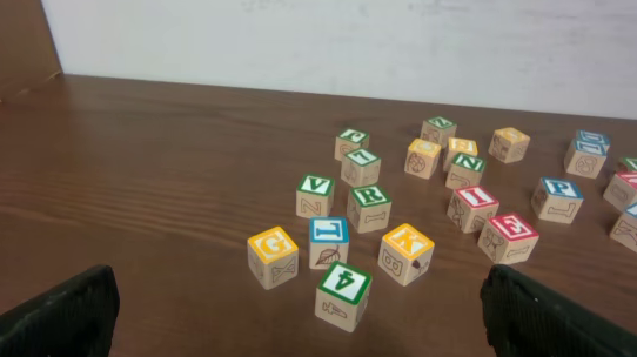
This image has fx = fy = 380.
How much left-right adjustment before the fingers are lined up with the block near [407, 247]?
8.6 cm to the right

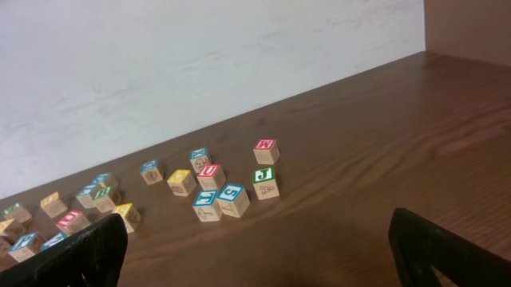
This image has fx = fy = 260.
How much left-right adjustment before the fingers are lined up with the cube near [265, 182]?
1.5 cm to the right

